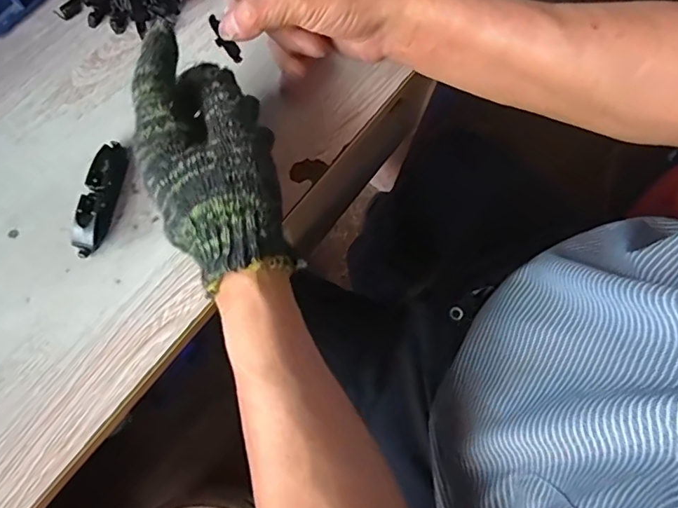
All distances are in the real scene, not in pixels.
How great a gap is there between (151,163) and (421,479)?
0.351 meters

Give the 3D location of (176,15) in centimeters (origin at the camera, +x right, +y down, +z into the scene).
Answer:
(-13.1, -19.3, 40.0)

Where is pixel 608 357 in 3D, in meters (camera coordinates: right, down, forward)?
(0.150, 0.056, 0.301)

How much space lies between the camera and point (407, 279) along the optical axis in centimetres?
89.0

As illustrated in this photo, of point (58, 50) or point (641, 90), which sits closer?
point (641, 90)

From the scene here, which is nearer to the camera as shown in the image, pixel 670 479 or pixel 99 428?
pixel 670 479

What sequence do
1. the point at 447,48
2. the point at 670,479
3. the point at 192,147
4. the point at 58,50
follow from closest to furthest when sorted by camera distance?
the point at 670,479, the point at 192,147, the point at 447,48, the point at 58,50

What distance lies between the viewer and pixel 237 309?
30.0 centimetres

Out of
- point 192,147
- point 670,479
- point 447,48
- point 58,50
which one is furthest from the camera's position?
point 58,50

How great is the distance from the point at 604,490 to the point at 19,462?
0.335 metres

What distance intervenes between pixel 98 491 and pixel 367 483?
765 millimetres

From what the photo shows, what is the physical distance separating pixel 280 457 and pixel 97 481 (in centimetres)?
77.4

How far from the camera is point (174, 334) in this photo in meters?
0.350

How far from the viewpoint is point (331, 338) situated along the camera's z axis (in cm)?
55.7

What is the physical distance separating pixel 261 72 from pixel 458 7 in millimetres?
154

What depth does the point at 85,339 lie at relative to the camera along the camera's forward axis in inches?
13.75

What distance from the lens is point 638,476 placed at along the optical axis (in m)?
0.253

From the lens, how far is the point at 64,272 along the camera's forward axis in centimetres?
35.7

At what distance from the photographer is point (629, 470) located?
26.0 cm

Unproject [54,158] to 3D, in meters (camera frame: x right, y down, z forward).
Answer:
(-0.209, -0.070, 0.372)

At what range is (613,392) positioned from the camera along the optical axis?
29.1 cm

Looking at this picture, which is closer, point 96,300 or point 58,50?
point 96,300

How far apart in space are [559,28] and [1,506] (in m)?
0.448
